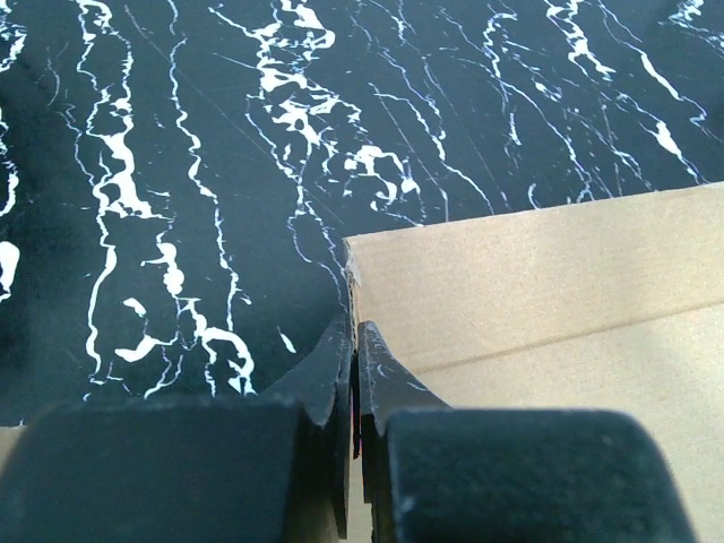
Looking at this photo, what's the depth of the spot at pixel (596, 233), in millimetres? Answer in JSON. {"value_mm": 199}
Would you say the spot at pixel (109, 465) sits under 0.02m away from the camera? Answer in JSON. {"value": false}
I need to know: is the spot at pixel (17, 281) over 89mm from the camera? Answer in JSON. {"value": true}
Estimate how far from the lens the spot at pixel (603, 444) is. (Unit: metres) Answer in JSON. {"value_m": 0.032}
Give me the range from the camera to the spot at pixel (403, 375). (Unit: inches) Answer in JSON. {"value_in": 3.8}
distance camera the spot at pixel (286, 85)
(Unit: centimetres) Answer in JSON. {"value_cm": 26.9}
